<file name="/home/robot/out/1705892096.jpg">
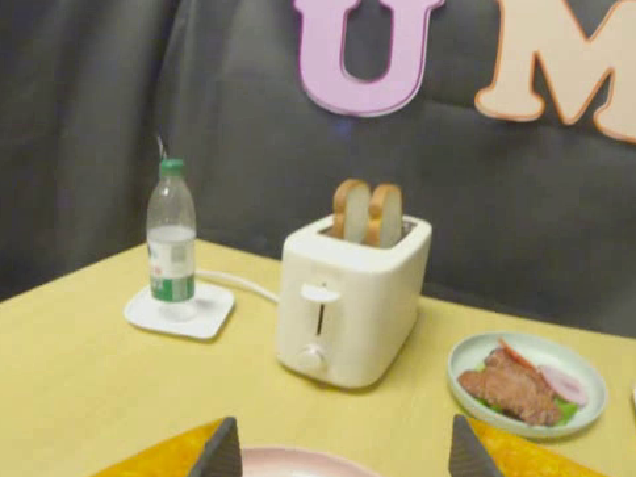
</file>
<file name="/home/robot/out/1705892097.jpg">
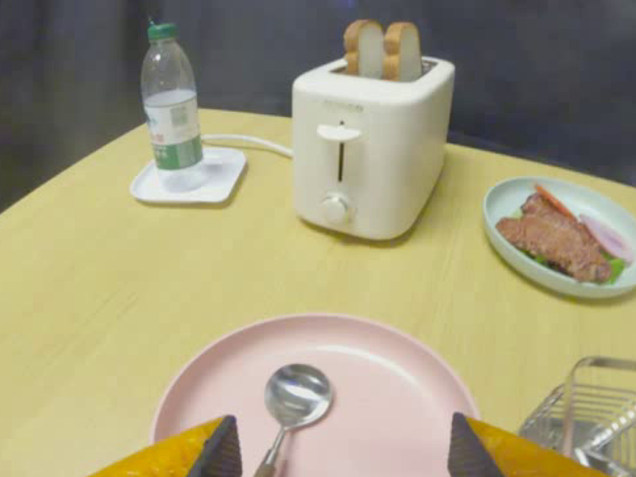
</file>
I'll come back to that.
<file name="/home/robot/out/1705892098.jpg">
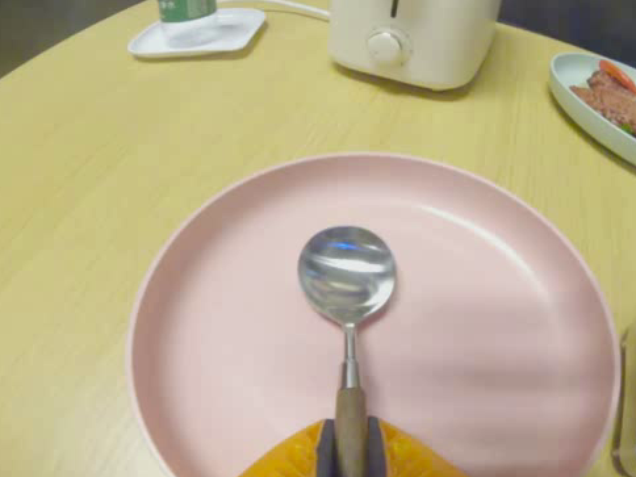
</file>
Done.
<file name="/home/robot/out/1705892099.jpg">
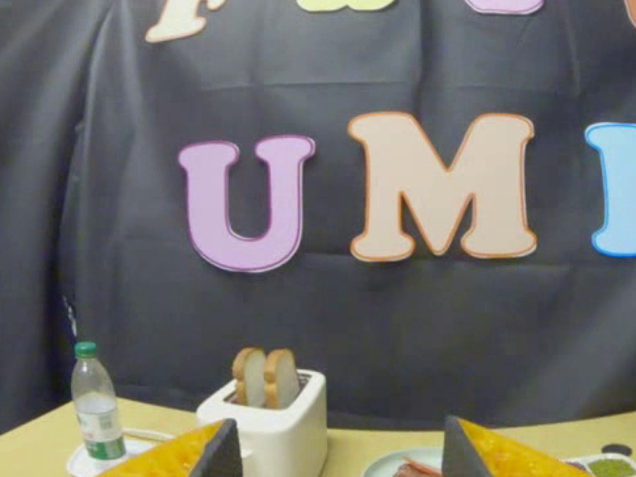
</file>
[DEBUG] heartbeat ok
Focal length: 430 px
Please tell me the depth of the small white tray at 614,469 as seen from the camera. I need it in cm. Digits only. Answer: 41.7
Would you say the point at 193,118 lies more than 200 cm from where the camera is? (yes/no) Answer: no
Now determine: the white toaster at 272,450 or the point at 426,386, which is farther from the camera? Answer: point at 426,386
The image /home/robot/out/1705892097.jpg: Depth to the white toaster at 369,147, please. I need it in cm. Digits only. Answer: 36.1
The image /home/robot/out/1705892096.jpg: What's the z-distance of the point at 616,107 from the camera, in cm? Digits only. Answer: 53.6
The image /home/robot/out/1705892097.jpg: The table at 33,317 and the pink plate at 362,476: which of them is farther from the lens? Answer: table
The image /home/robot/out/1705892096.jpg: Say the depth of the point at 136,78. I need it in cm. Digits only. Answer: 83.0
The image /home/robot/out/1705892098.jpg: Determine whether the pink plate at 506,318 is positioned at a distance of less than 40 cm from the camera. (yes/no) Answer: yes
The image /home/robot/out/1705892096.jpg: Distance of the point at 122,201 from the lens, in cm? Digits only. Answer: 93.1
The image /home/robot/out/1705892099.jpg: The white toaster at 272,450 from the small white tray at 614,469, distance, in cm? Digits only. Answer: 48.4
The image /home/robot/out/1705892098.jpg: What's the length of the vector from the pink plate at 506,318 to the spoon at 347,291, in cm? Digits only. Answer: 7.7
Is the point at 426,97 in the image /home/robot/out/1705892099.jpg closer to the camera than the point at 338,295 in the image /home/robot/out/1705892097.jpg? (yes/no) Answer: no
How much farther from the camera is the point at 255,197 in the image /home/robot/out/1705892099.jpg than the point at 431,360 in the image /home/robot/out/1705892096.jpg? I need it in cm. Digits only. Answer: 30.9
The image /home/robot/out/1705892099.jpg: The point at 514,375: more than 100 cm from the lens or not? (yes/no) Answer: no
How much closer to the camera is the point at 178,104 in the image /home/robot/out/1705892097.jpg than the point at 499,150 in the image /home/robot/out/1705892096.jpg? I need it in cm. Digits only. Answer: 20.3
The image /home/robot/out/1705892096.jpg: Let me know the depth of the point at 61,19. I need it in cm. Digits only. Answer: 64.8
